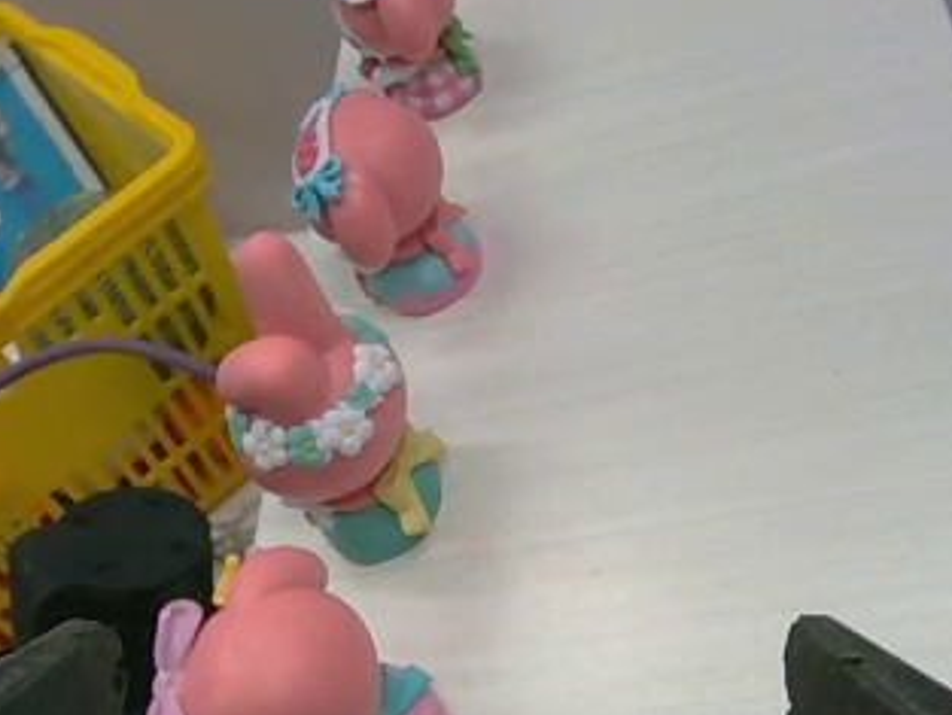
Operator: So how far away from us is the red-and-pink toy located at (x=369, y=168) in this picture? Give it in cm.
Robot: 30.1 cm
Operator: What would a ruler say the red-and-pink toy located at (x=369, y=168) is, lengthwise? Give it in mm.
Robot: 63 mm
